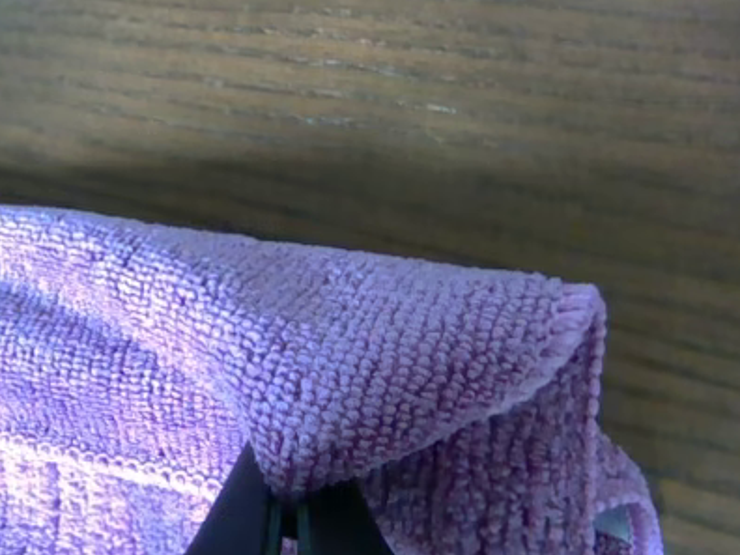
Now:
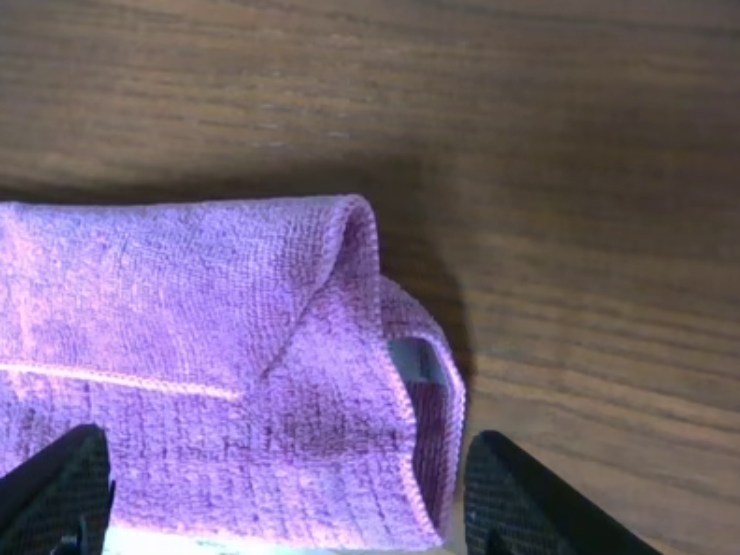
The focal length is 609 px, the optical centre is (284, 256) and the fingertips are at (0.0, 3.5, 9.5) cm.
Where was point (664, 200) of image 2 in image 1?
out of view
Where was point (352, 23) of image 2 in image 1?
out of view
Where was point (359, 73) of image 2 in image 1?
[480, 12]
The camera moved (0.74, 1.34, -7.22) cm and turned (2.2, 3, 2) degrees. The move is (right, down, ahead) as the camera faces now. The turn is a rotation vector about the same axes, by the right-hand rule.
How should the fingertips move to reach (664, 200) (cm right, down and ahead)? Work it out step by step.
Match in image 1: out of view, so can't triangulate
Depth by eye ≈ 17.7 cm
Right of the camera ≈ 11.2 cm
Down from the camera ≈ -1.6 cm
From the fingertips = (right, down, depth) - fingertips = (11.2, -1.6, 17.7) - (0.0, 3.5, 9.5) = (11.2, -5.1, 8.2) cm
Between the fingers? no
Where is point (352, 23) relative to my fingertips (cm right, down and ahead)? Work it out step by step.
Match in image 1: out of view, so can't triangulate
Depth by eye ≈ 20.6 cm
Right of the camera = (x - centre x) * depth / focal length = (352 - 284) * 20.6 / 609 = 2.3 cm
Down from the camera = (y - centre y) * depth / focal length = (23 - 256) * 20.6 / 609 = -7.9 cm
From the fingertips = (right, down, depth) - fingertips = (2.3, -7.9, 20.6) - (0.0, 3.5, 9.5) = (2.3, -11.4, 11.1) cm
Between the fingers? no
